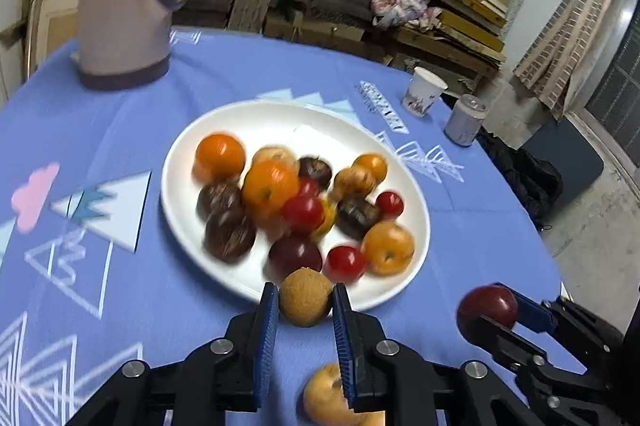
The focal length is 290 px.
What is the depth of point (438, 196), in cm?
37.8
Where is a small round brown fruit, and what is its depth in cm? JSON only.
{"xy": [305, 297], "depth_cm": 12.1}
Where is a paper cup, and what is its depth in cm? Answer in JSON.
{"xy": [426, 97], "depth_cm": 49.7}
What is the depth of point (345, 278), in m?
0.225
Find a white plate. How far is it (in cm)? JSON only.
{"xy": [256, 117], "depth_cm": 32.6}
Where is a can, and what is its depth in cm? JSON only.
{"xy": [465, 125], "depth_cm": 47.7}
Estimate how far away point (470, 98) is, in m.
0.468
